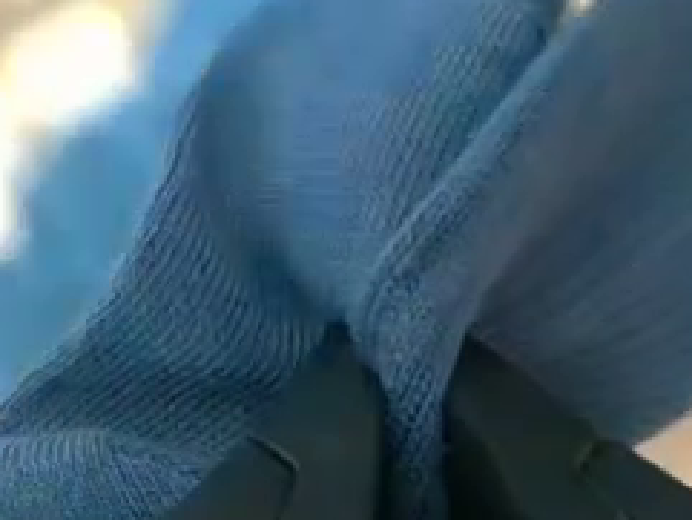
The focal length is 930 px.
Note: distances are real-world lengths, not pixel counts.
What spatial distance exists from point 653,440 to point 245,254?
108 millimetres

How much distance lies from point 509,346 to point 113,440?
4.6cm

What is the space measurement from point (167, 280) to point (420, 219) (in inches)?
1.29

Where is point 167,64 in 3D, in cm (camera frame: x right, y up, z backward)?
(-5.1, 5.6, -26.0)

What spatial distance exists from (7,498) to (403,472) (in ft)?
0.149

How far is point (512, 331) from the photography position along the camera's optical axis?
0.358 ft

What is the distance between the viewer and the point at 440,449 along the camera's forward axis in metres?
0.085

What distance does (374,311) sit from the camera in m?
0.093

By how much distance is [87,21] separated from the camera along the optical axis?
0.297 metres

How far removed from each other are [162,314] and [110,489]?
21 millimetres

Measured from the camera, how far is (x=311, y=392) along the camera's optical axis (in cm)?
8.5

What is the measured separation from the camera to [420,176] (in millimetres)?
103

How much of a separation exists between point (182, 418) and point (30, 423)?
0.018m

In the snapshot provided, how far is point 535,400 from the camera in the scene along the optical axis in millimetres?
82

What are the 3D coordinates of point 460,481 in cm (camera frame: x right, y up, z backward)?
(0.9, -1.8, -8.0)

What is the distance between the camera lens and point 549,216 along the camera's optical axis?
4.15 inches

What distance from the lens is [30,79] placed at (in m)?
0.301

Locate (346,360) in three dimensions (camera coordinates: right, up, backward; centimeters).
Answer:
(0.0, -1.0, -9.3)
